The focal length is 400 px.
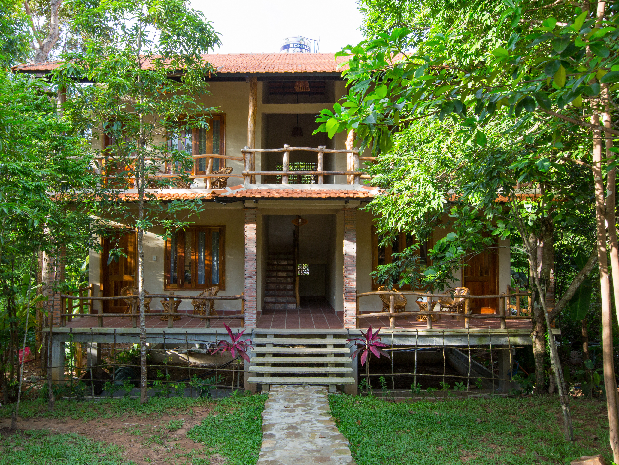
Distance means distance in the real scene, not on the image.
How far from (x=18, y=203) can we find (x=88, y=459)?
3256 millimetres

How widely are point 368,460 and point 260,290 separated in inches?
257

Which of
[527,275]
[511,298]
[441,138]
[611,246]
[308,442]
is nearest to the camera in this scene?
[611,246]

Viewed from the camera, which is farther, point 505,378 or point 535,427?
point 505,378

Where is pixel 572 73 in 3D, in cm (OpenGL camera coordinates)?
(189, 114, -292)

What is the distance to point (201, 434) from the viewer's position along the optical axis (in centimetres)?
570

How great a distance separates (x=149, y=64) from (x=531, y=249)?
27.2ft

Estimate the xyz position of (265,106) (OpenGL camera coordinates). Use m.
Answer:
(-1.19, 3.42, -10.97)

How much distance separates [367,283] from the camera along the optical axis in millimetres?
10974

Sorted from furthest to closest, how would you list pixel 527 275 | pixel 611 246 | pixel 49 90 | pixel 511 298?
1. pixel 511 298
2. pixel 527 275
3. pixel 49 90
4. pixel 611 246

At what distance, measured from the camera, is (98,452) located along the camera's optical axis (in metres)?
5.19

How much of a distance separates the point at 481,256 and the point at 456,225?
5524 mm

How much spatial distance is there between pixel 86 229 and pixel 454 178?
246 inches

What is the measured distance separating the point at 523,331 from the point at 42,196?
8.98m

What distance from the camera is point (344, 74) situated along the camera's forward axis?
13.4 ft

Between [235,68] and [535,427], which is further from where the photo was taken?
[235,68]

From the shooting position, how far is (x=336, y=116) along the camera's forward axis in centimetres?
308

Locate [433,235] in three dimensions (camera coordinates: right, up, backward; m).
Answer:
(3.18, -0.07, -10.41)

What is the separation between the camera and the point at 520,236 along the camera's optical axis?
9.99m

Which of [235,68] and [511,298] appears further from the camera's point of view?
[511,298]

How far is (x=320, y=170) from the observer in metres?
8.88

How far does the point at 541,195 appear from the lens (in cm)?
626

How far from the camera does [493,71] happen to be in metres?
3.69
